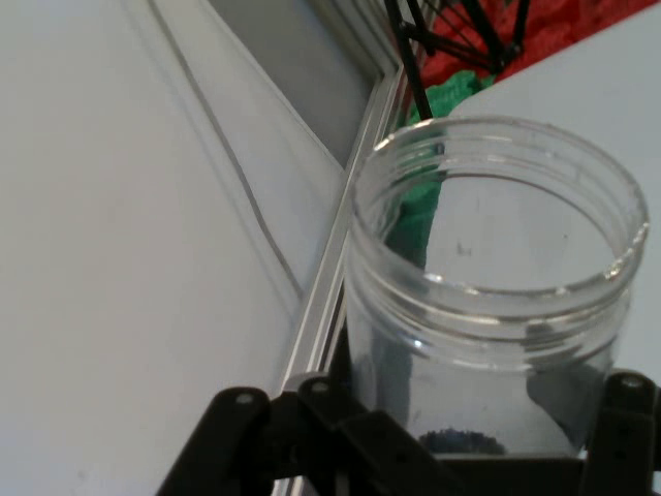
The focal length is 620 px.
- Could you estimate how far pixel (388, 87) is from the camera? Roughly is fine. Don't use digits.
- one thousand fifty-seven millimetres
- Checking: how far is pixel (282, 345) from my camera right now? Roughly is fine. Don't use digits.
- seven hundred twenty-three millimetres
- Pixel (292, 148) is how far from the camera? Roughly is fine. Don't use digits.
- eight hundred sixty-four millimetres
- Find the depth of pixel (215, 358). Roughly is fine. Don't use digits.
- six hundred forty-four millimetres
